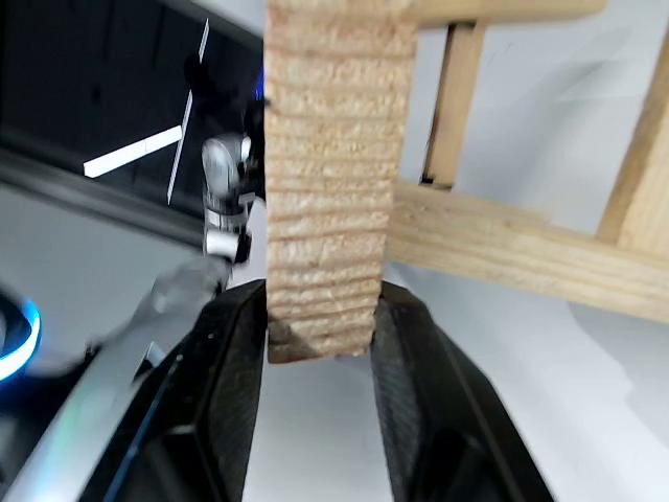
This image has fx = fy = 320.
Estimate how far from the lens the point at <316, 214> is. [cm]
7.7 centimeters.
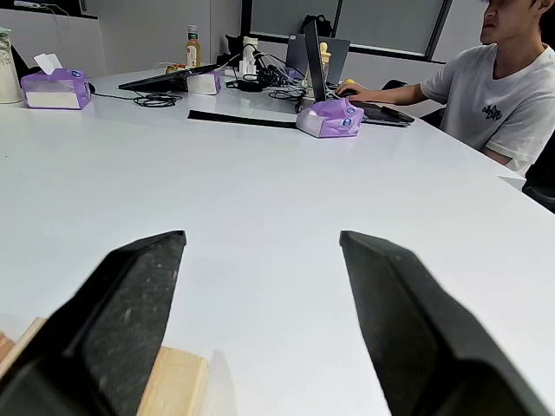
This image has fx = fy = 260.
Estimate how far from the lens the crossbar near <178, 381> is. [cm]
11.7 centimeters.
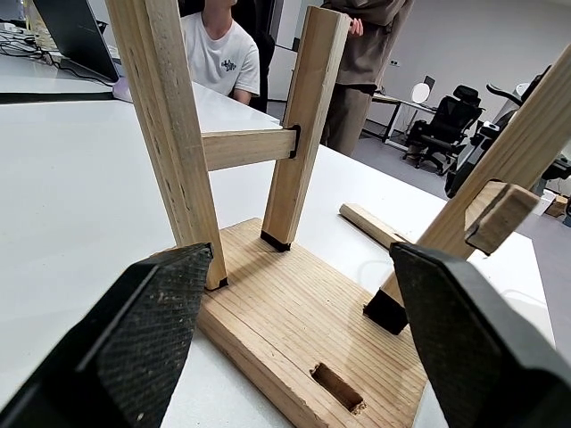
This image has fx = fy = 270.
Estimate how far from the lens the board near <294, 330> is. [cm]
21.5 centimeters.
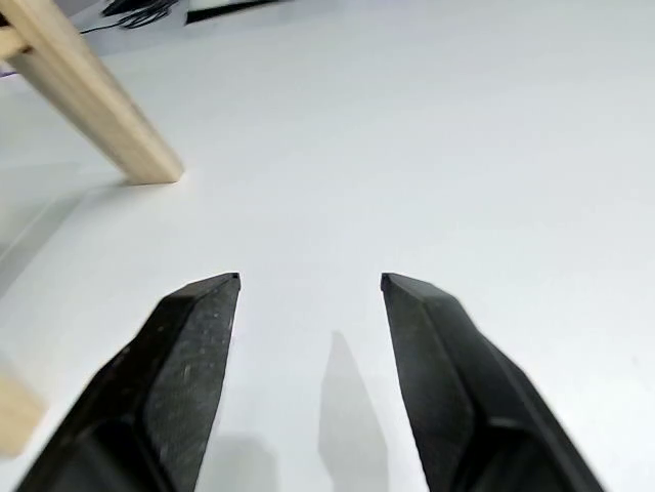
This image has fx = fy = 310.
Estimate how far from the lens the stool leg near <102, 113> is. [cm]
18.6 centimeters.
